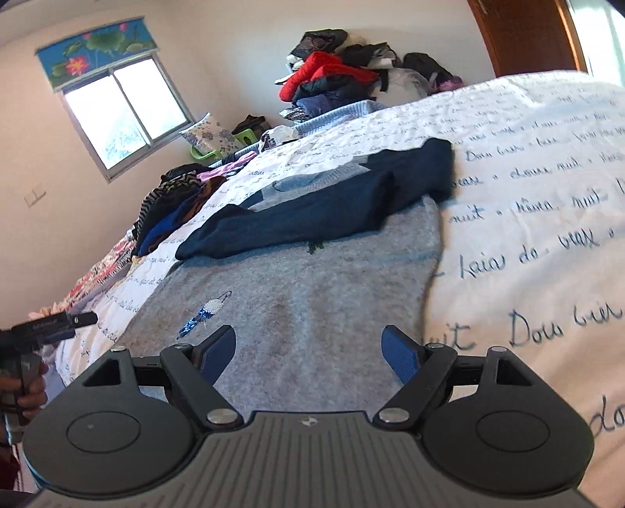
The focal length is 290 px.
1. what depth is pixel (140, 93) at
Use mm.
About 2033 millimeters
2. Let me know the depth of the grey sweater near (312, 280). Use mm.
About 262 millimeters
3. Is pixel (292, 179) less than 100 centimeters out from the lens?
Yes
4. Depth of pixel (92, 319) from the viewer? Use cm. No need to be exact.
About 30 centimeters
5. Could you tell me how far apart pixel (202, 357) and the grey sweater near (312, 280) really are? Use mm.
About 174 millimeters
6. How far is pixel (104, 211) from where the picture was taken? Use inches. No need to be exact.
About 71 inches
